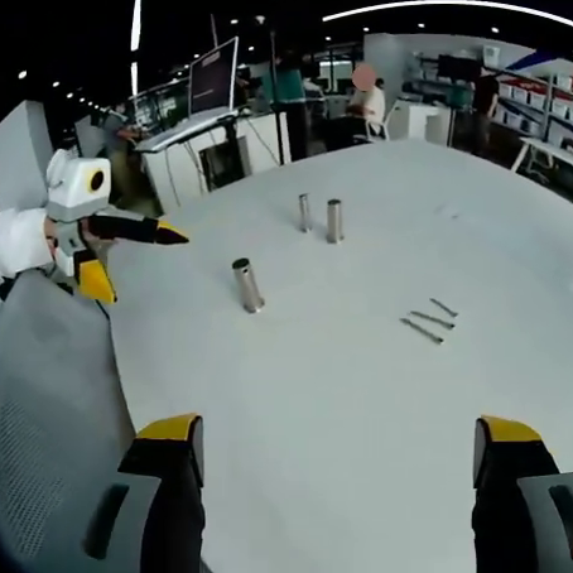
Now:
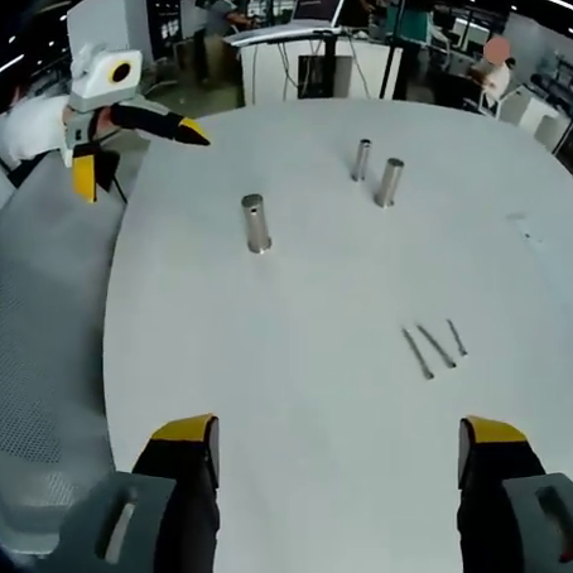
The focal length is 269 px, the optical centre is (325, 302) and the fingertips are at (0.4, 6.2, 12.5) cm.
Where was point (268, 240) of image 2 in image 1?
[260, 300]
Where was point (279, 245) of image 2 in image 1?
[270, 299]
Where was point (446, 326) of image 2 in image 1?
[432, 304]
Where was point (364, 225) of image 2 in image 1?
[329, 260]
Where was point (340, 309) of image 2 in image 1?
[344, 325]
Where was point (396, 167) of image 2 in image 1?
[336, 205]
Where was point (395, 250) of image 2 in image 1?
[364, 268]
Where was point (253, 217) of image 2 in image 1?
[245, 278]
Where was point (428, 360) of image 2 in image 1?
[431, 330]
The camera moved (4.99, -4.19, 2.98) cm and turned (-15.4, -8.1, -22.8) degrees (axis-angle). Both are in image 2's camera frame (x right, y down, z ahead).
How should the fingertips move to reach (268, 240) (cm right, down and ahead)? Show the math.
In image 1: (260, 300)
Lens distortion: small
Without the rotation = (260, 300) rotated by (15.4, 8.1, 22.8) degrees = (317, 210)
Parallax in x = 317 - 268 = 49 px
Pixels from centre = 317 - 325 = -8 px
Depth = (focal length · move right - pixels from centre · move ahead) / parallax = (269 · 4.99 - (-8) · 2.98) / 49 = (1342.31 - (-23.84)) / 49 = 1366.15 / 49 = 27.9 cm
Right of the camera ≈ -6.2 cm
Down from the camera ≈ -6.7 cm
Offset = (right, down, depth) - fingertips = (-6.2, -6.7, 27.9) - (0.4, 6.2, 12.5) = (-6.6, -12.9, 15.4) cm
Is that point where the fingertips would close? no
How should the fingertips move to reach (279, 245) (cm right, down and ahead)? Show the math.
In image 1: (270, 299)
Lens distortion: small
Without the rotation = (270, 299) rotated by (15.4, 8.1, 22.8) degrees = (326, 213)
Parallax in x = 326 - 279 = 47 px
Pixels from centre = 326 - 325 = 1 px
Depth = (focal length · move right - pixels from centre · move ahead) / parallax = (269 · 4.99 - 1 · 2.98) / 47 = (1342.31 - 2.98) / 47 = 1339.33 / 47 = 28.5 cm
Right of the camera ≈ -5.0 cm
Down from the camera ≈ -6.2 cm
Offset = (right, down, depth) - fingertips = (-5.0, -6.2, 28.5) - (0.4, 6.2, 12.5) = (-5.4, -12.4, 16.0) cm
Is that point where the fingertips would close? no
